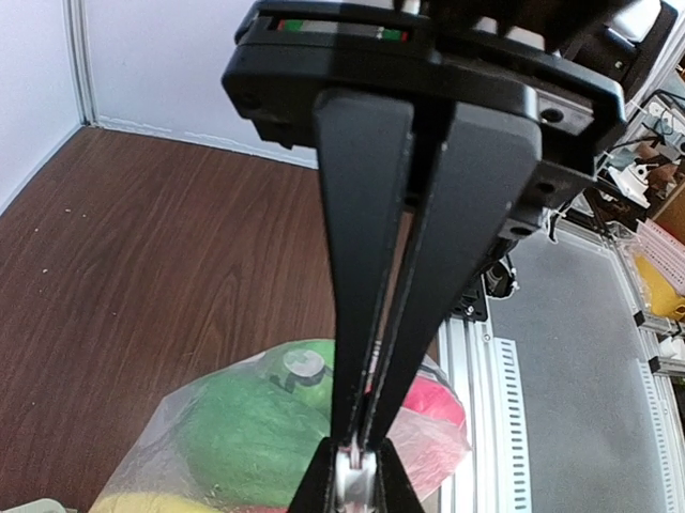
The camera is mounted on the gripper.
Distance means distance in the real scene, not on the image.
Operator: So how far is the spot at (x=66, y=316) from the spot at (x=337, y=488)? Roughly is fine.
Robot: around 17 inches
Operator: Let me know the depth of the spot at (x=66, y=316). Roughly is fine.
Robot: around 13 inches
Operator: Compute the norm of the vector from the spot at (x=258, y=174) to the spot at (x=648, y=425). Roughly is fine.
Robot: around 32 inches
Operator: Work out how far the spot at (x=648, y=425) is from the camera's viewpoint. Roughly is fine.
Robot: around 18 inches
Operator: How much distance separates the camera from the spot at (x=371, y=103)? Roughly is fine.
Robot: around 3 inches
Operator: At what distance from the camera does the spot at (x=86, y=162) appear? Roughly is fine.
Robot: around 19 inches
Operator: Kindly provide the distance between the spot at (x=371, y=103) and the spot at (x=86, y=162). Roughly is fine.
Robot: around 25 inches
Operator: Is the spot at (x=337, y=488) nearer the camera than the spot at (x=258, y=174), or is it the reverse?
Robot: the spot at (x=337, y=488)
